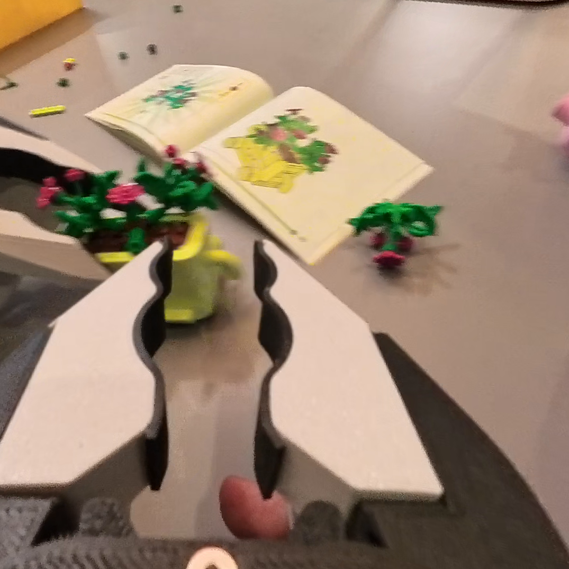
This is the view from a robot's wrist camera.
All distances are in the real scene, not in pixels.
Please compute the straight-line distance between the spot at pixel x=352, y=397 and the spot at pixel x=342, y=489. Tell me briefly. Looks like 0.7 in.
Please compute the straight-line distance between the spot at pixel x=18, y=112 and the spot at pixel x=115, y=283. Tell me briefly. Looks like 15.1 in.
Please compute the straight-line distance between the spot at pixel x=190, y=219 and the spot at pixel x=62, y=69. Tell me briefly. Looks like 14.3 in.
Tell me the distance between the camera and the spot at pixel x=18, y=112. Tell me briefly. Roughly 14.7 in.
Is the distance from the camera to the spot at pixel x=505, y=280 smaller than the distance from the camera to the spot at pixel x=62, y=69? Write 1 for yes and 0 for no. 1
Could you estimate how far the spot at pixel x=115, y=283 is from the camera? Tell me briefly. Somewhere near 4.0 in.
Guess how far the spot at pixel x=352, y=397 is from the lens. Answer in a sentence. It's 3.2 in away.
